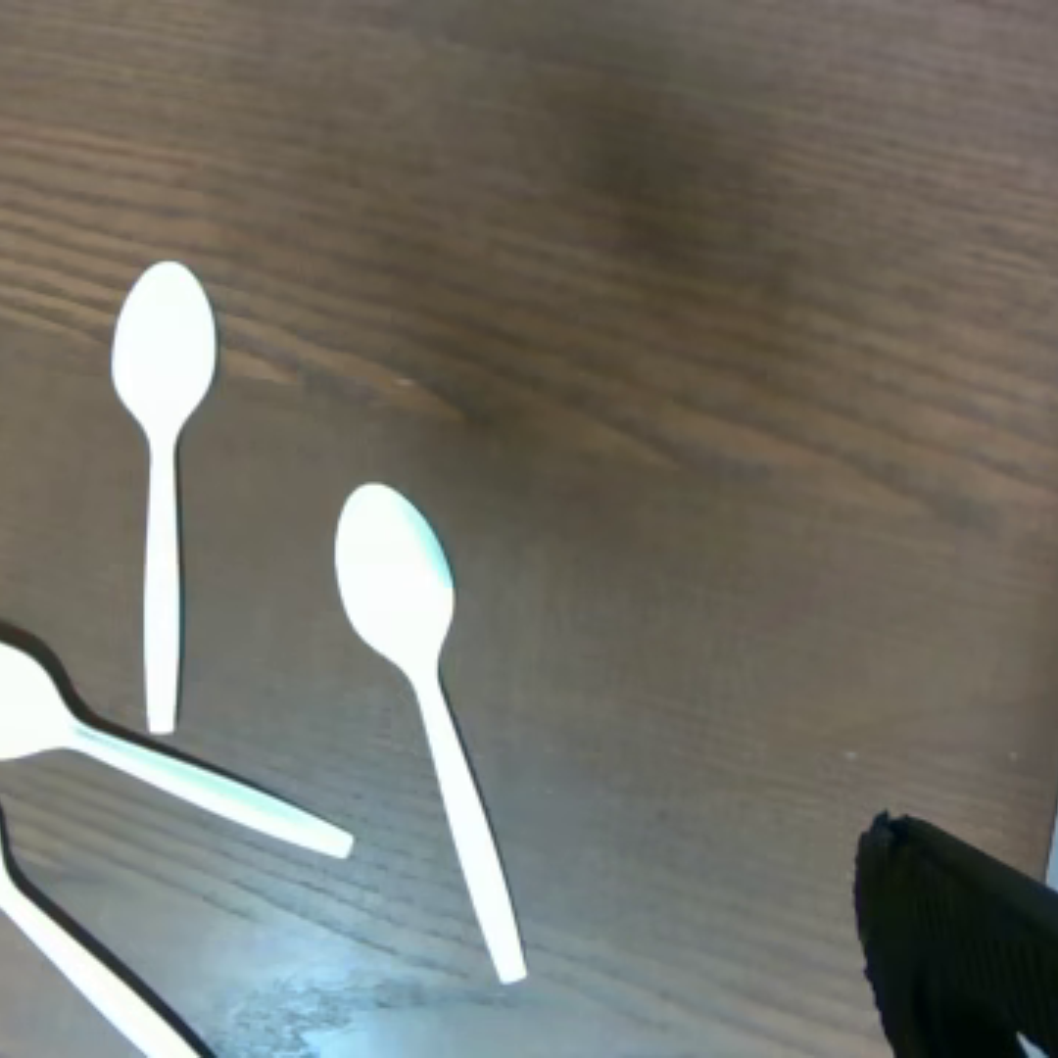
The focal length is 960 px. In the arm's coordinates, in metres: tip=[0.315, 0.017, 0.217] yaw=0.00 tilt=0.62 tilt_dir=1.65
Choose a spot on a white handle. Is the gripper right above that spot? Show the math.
White handle: pixel (465, 812)
Going straight down, the gripper lands at: (430, 744)
Gap right in the picture: about 0.012 m
Gap up in the picture: about -0.022 m
Picture right, in the arm's axes = (cos(yaw), sin(yaw)) = (cos(0.00), sin(0.00)) = (1.000, 0.000)
Picture up, in the arm's axes = (-sin(yaw), cos(yaw)) = (0.000, 1.000)
Move = gap right * picture right + gap up * picture up = 0.012 * (1.000, 0.000) + (-0.022) * (0.000, 1.000) = (0.012, -0.022) m
Goal = tip + move = (0.315, 0.017) + (0.012, -0.022) = (0.327, -0.005) m
Length of the move = sqrt(0.012^2 + (-0.022)^2) = 0.025 m
Lined up (within 0.02 m)? 0.025 >= 0.02, so no
